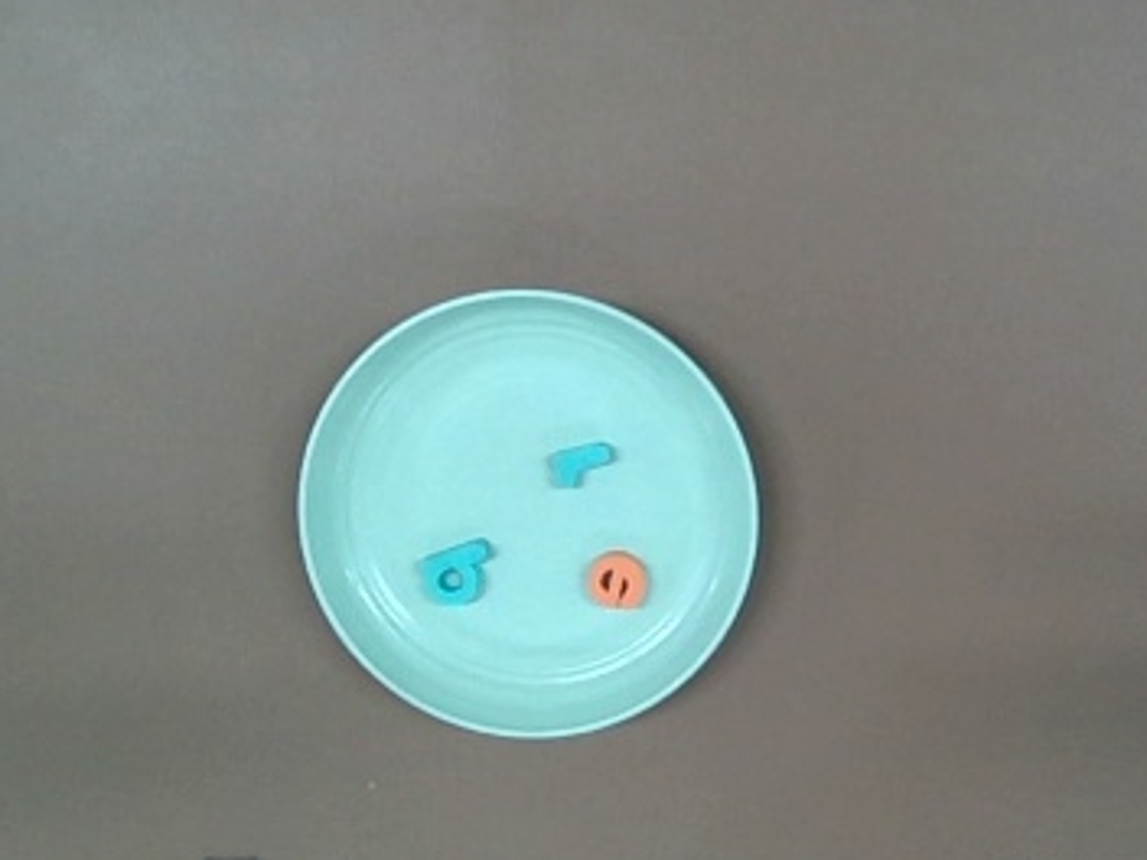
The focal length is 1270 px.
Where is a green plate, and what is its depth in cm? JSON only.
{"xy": [382, 601], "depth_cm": 56.8}
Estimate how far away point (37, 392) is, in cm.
56.6
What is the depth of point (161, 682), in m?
0.59
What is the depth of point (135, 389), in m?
0.56
